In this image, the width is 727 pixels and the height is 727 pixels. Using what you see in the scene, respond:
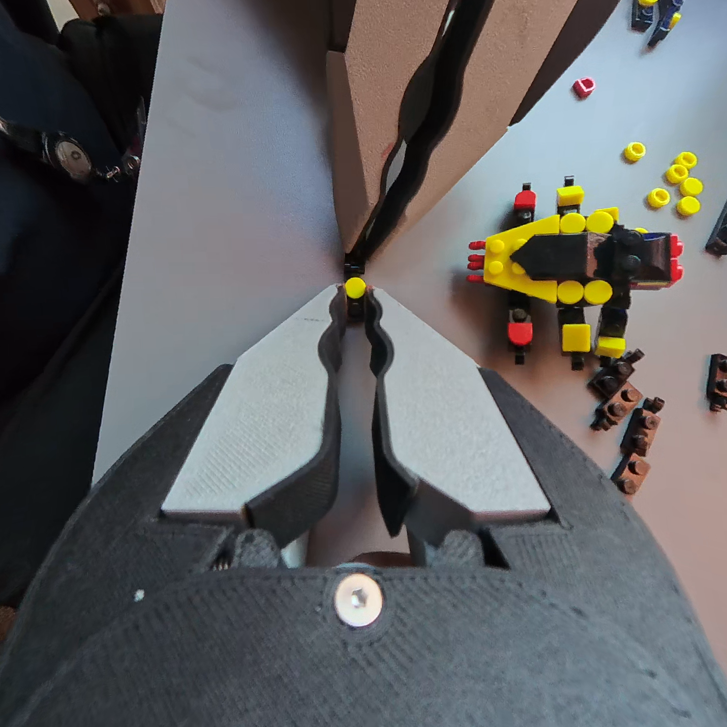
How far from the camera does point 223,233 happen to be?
15.4cm

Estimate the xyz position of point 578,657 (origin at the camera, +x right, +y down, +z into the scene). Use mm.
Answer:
(24, 33, 49)

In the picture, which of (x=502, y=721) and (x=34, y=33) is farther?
(x=34, y=33)

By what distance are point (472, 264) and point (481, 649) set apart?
12.4 cm

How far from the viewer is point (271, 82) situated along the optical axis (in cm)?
16.5

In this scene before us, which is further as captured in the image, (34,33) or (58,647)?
(34,33)

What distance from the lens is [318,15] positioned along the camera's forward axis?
0.171 metres

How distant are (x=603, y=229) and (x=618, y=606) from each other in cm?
11.7

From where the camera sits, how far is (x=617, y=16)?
182 millimetres

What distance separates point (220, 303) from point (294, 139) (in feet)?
0.257

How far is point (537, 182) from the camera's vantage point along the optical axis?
0.166m

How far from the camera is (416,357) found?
3.91 inches

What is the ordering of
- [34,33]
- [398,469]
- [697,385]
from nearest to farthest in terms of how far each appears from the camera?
[398,469]
[697,385]
[34,33]

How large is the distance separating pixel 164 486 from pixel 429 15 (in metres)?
0.129

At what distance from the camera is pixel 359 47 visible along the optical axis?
9.9cm

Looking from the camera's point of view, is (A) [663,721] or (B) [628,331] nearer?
(A) [663,721]

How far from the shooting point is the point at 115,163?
28.1cm

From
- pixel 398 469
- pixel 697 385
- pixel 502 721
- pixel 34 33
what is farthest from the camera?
pixel 34 33

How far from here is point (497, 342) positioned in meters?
0.155

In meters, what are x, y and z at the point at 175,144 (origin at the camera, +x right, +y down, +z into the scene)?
(-0.080, -0.094, 0.158)

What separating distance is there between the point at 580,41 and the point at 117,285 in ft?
1.000

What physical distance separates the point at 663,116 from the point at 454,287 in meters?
0.133

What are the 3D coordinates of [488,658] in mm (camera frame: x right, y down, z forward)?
(14, 33, 49)
